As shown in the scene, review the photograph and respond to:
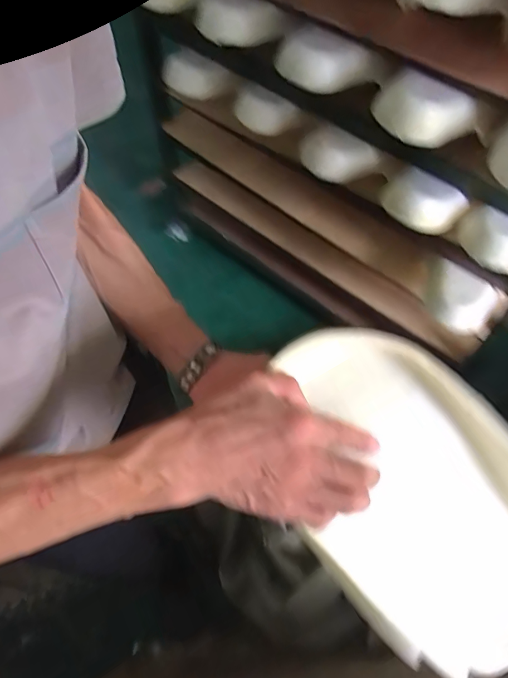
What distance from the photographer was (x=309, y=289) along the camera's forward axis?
1.484 metres

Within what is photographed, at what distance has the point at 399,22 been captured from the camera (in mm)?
828

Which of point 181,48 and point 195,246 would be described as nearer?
point 181,48

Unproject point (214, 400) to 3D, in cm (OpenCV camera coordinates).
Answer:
(-2.8, 4.5, 31.8)

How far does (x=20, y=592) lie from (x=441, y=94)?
1.510 metres

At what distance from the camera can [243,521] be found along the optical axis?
3.797ft

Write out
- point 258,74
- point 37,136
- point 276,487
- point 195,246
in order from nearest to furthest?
1. point 37,136
2. point 276,487
3. point 258,74
4. point 195,246

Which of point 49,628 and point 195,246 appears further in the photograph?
point 195,246

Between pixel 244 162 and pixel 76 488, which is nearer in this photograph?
pixel 76 488

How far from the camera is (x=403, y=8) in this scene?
0.795 metres

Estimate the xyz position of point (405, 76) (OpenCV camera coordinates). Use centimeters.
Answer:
(24.3, -42.1, 70.7)

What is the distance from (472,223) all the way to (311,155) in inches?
13.99

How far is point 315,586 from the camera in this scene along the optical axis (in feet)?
3.281

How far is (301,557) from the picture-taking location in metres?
1.048

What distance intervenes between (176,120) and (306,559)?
4.087 ft

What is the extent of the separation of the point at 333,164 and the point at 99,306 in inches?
25.97

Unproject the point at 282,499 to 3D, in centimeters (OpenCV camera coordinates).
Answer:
(2.0, 11.4, 31.1)

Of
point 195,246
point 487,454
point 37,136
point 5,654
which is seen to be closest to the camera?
point 37,136

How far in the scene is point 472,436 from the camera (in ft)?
1.235

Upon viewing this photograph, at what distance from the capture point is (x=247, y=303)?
1.749 meters

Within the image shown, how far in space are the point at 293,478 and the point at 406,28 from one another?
89.1cm

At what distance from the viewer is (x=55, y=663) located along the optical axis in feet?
3.632

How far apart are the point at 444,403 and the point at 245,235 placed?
4.058 ft
